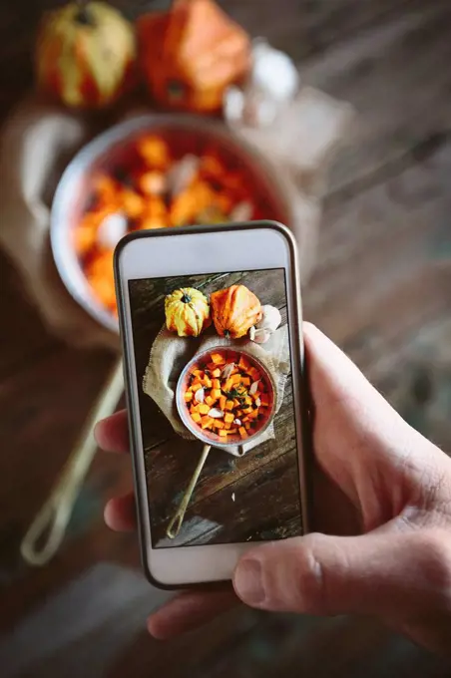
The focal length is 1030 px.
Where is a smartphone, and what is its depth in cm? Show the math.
Position in the image: (214, 395)
Edge pixels: (211, 227), (217, 580)
Size in the image = √((217 − 211)² + (580 − 227)²) = 353 px
Real size ≈ 13.6 cm
Distance = focal length × real size / size in the image = 1030 × 13.6 / 353 = 39.7 cm
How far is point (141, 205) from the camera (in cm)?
50.3
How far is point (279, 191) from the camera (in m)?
0.49
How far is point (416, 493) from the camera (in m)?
0.38
